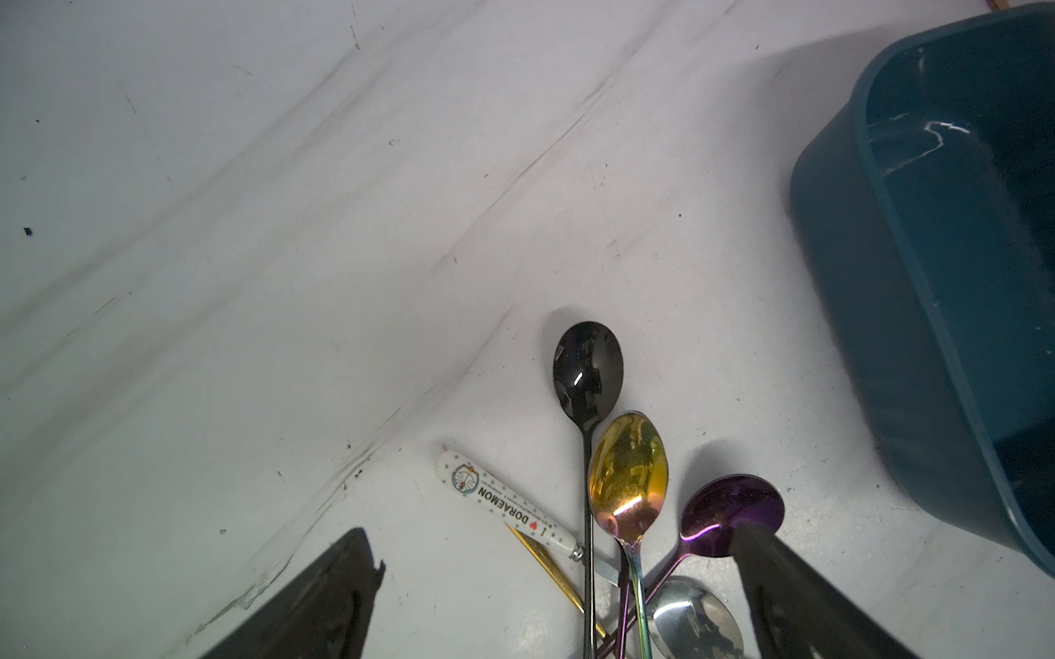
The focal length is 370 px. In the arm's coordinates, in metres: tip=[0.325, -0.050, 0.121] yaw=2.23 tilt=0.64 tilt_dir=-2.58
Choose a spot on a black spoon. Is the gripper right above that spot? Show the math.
Black spoon: pixel (588, 372)
Going straight down, the gripper lands at: (530, 464)
Gap right in the image ≈ 0.028 m
Gap up in the image ≈ 0.046 m
Image right, in the arm's axes = (cos(yaw), sin(yaw)) = (cos(2.23), sin(2.23)) = (-0.612, 0.790)
Image up, in the arm's axes = (-sin(yaw), cos(yaw)) = (-0.790, -0.612)
Move = gap right * image right + gap up * image up = 0.028 * (-0.612, 0.790) + 0.046 * (-0.790, -0.612) = (-0.053, -0.006) m
New position = tip + move = (0.325, -0.050) + (-0.053, -0.006) = (0.272, -0.056) m
Length of the move = sqrt((-0.053)^2 + (-0.006)^2) = 0.053 m
Lined up (within 0.02 m)? 0.053 >= 0.02, so no
